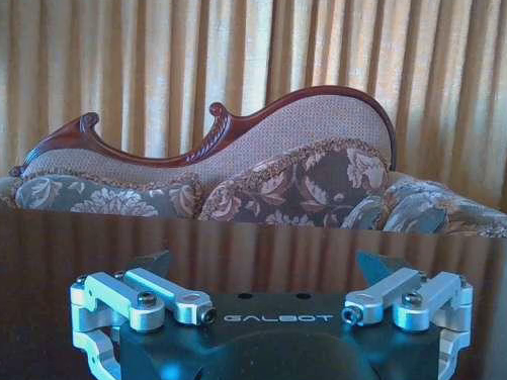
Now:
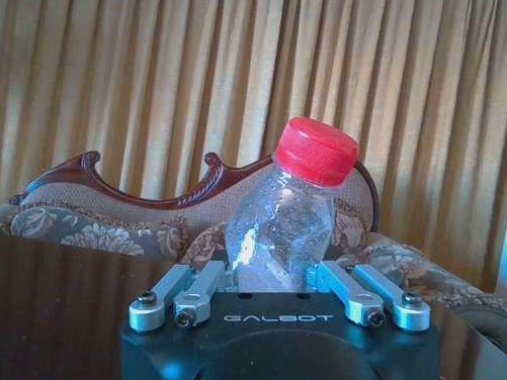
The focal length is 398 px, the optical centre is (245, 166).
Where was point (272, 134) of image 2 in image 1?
[277, 78]
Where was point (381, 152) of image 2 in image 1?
[391, 87]
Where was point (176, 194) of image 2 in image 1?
[182, 150]
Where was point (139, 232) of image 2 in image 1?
[150, 193]
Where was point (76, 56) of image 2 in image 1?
[57, 11]
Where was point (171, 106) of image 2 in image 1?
[166, 58]
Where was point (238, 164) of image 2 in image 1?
[244, 112]
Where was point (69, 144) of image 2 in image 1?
[63, 107]
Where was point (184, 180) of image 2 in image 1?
[188, 134]
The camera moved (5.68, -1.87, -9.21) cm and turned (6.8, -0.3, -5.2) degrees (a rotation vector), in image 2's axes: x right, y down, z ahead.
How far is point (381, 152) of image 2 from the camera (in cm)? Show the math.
Match in image 1: (391, 87)
Lens distortion: small
Corrected for the turn = (391, 87) rotated by (-6.8, 0.3, 5.2) degrees = (396, 148)
Parallax in x = 396 − 381 = 15 px
Pixels from centre = 396 − 245 = 151 px
Depth = (focal length × move right − pixels from centre × move ahead) / parallax = (398 × 5.68 − 151 × (-9.21)) / 15 = (2260.64 − (-1390.71)) / 15 = 3651.35 / 15 = 243.4 cm
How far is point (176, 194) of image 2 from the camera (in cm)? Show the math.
Match in image 1: (182, 150)
Lens distortion: small
Corrected for the turn = (182, 150) rotated by (-6.8, 0.3, 5.2) degrees = (184, 192)
Parallax in x = 184 − 176 = 8 px, too small to triangulate
Depth by eye ≈ 240.1 cm
